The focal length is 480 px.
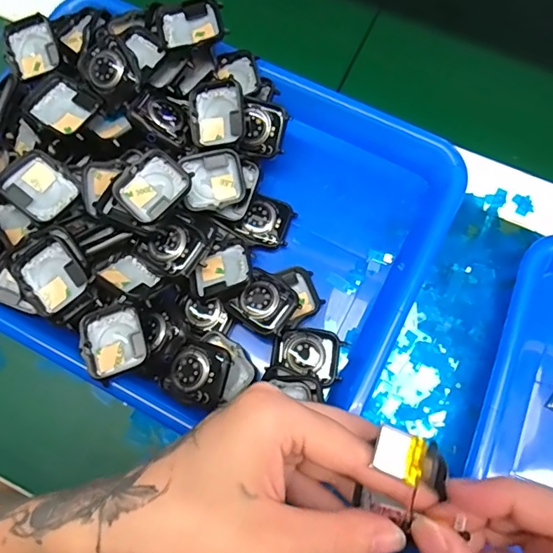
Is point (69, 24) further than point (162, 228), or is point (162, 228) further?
point (69, 24)

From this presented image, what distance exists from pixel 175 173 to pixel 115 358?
4.77 inches

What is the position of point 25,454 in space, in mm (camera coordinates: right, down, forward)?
(-167, 119, 317)

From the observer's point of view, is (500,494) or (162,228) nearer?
(500,494)

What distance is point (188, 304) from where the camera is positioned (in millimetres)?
320

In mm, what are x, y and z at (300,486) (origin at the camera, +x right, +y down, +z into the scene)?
(11, 102, 230)

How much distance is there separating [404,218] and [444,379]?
112 millimetres

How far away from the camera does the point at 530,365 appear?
311 mm

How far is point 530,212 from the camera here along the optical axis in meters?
0.339

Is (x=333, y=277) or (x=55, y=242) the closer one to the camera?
(x=55, y=242)

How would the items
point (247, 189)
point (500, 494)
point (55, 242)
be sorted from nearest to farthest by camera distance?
point (500, 494) < point (55, 242) < point (247, 189)

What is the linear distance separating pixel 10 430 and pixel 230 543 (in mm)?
214

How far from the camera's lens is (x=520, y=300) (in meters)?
0.299

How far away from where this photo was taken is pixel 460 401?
30.6 centimetres

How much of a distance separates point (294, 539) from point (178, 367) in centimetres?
13.3

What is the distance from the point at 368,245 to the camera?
33.3cm

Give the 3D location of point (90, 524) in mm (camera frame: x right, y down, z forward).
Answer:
(-76, 101, 194)

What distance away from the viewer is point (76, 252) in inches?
11.60

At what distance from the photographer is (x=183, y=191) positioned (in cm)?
29.6

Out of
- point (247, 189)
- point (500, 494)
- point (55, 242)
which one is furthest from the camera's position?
point (247, 189)

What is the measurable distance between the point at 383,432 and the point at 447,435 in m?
0.125

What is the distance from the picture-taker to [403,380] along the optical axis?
30.8cm

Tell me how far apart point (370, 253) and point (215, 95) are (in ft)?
0.494
